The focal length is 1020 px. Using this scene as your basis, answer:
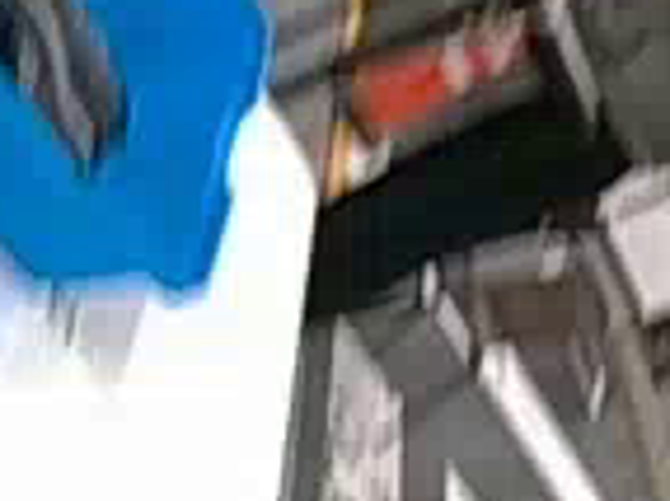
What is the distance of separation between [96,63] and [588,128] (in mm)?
1539

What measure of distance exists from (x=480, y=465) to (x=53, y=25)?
11.138 ft

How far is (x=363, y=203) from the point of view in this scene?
2.141 metres

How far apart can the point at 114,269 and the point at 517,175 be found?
5.342 feet

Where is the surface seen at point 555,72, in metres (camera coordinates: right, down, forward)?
(0.418, -0.340, 1.903)

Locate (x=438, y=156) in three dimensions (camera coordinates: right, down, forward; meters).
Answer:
(0.217, -0.193, 2.112)

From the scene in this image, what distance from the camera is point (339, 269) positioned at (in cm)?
214.6

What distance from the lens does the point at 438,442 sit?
11.251ft

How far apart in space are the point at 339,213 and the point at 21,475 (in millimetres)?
1710

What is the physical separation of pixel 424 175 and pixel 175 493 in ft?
5.232

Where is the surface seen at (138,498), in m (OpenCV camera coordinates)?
(-0.092, 0.122, 0.531)

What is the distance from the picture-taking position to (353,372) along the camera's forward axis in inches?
117.39

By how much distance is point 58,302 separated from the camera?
0.539m

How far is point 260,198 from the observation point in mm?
826

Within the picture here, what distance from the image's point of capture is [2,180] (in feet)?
1.558

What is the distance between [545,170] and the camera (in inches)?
79.91

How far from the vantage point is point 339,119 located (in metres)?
3.658

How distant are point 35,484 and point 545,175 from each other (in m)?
1.675
